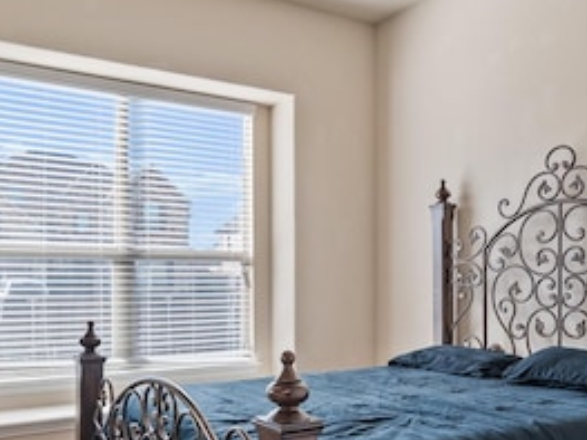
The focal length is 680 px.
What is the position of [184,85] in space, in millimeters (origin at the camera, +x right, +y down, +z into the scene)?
(-649, -779, 4093)

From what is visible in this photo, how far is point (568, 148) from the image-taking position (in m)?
3.44

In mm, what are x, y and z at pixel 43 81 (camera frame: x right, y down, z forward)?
(-1357, -738, 3736)

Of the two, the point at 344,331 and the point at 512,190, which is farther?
the point at 344,331

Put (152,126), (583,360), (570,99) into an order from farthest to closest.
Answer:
(152,126)
(570,99)
(583,360)

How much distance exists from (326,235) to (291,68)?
1078 millimetres

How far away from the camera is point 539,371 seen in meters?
2.89

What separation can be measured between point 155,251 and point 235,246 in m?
0.57

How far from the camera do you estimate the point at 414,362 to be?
3501 mm

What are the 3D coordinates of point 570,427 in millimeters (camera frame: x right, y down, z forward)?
(885, 668, 2134)

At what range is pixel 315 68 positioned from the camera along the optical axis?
4477 mm

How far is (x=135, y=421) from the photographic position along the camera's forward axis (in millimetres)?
2356

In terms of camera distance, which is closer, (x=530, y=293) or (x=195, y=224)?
(x=530, y=293)

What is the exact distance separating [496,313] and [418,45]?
180cm

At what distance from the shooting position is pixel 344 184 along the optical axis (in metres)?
4.55

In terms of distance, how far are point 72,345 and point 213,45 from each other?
1.89 metres

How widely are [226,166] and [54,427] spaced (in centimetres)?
190

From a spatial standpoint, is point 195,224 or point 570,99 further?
point 195,224

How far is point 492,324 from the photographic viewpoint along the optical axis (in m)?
3.72

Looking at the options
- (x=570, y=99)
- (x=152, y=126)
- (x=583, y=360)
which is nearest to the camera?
(x=583, y=360)

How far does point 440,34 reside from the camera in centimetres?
427

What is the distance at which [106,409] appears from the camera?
8.65ft

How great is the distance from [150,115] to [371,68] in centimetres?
159
